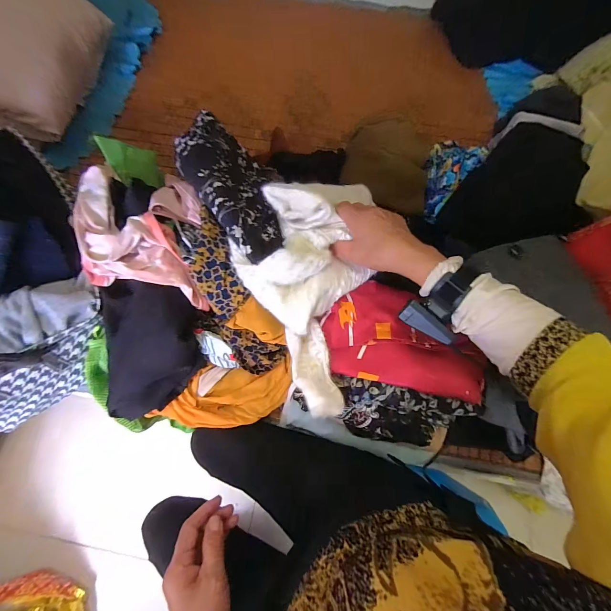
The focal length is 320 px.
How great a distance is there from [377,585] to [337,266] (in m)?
0.35

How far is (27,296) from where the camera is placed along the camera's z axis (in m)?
0.42

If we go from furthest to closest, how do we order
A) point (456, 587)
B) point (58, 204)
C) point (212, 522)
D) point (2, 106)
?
point (2, 106) → point (58, 204) → point (212, 522) → point (456, 587)

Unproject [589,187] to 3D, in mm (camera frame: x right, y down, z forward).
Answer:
(569, -236, 638)

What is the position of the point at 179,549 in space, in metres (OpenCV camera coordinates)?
(-0.142, 0.275, 0.359)

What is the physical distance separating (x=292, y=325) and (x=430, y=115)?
2.634ft

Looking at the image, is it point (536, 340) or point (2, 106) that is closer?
point (536, 340)

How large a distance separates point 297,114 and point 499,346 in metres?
0.82

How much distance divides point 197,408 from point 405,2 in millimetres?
1558

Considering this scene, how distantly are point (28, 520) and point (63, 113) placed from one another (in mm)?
1170

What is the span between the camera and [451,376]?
0.44m

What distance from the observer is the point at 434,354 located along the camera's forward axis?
439 mm

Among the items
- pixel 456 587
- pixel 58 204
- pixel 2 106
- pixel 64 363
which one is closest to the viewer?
pixel 456 587

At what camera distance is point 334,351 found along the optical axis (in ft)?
1.48

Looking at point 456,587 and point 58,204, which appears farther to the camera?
point 58,204

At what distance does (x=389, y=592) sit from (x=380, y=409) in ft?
0.81

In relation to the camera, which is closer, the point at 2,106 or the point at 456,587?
the point at 456,587

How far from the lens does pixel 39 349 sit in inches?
16.79

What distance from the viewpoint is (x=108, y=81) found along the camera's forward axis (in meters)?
0.92

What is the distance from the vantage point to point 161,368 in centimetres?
43.5

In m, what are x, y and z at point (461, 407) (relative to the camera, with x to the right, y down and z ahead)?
(0.227, 0.148, 0.463)

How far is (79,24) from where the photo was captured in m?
0.79

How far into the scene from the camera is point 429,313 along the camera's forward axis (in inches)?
15.18
